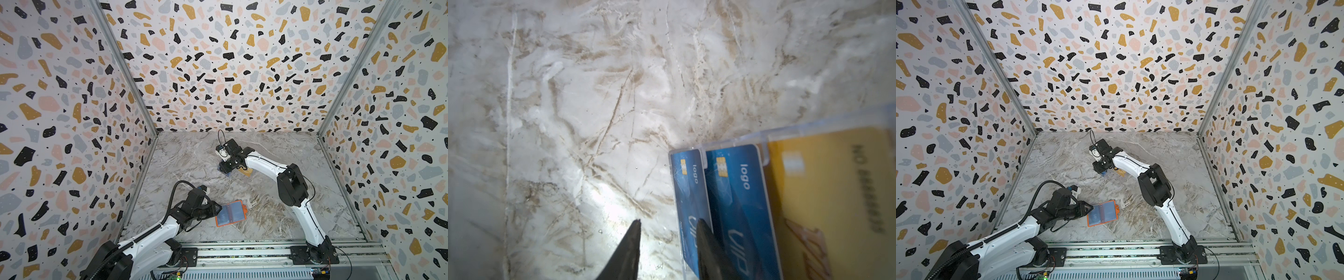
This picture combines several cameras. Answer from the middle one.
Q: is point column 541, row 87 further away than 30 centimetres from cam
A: no
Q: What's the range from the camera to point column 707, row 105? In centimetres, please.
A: 14.7
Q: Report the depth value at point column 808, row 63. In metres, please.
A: 0.136
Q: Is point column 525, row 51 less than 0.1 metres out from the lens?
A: no
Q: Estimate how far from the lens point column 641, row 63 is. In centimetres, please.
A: 16.3
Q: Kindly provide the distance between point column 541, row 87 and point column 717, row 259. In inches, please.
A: 9.0
